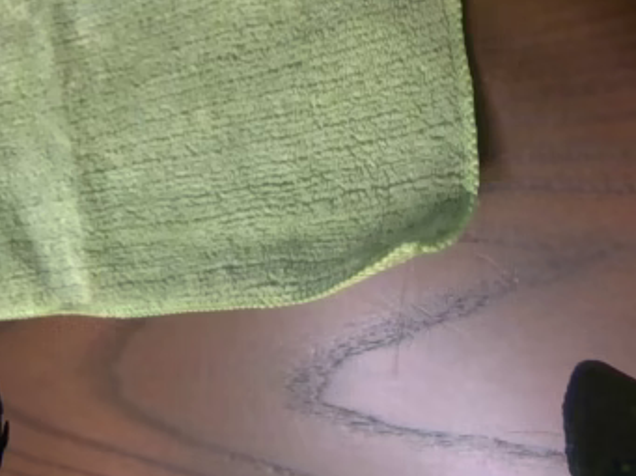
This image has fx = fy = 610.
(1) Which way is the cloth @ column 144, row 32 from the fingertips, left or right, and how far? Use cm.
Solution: left: 4.8
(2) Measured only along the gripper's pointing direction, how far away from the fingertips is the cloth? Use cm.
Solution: 15.1
